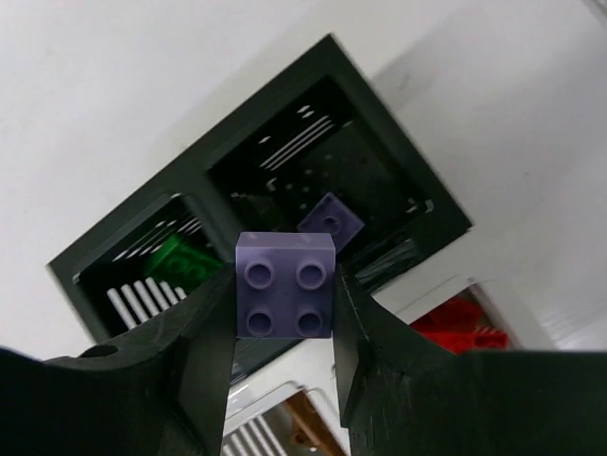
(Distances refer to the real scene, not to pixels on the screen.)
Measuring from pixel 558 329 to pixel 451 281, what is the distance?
0.540 feet

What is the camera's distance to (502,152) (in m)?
0.296

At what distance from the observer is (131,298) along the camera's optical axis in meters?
0.250

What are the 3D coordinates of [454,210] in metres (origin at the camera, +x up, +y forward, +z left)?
(0.007, 0.182, -0.065)

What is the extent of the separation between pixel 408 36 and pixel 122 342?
11.74 inches

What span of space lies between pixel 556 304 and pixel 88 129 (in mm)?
393

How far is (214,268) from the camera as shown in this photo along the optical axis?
0.958 ft

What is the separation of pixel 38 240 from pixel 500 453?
42.7 cm

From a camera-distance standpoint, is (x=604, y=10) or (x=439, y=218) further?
(x=604, y=10)

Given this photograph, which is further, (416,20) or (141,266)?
(416,20)

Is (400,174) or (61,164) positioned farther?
(61,164)

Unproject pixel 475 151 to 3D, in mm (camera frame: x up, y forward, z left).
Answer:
(54, 299, -122)

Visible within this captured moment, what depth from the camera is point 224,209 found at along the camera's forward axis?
20.1 cm

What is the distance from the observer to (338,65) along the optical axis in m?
0.188

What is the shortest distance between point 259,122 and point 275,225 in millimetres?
88

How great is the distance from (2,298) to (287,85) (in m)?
0.356

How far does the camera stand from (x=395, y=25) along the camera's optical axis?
307 millimetres

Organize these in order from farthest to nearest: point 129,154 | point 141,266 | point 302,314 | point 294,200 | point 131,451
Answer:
point 129,154 > point 294,200 > point 141,266 > point 302,314 > point 131,451

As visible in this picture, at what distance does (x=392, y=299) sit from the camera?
0.189 m

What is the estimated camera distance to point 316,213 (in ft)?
0.914

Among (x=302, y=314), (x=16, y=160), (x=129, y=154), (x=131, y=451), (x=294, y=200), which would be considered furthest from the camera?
(x=16, y=160)

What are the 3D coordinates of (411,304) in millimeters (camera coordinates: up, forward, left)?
(-34, 187, -47)

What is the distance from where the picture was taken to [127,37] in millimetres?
352
